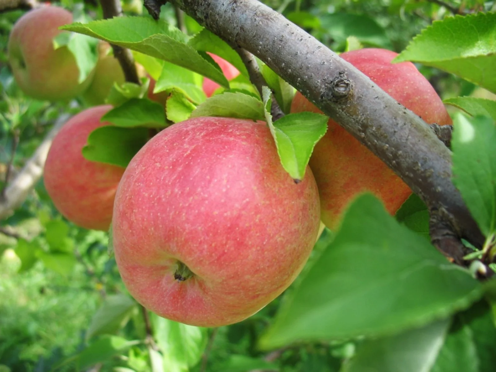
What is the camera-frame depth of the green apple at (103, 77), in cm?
34.9
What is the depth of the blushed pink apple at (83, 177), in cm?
27.5
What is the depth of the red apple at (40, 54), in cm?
36.2
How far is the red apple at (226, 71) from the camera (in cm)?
28.1
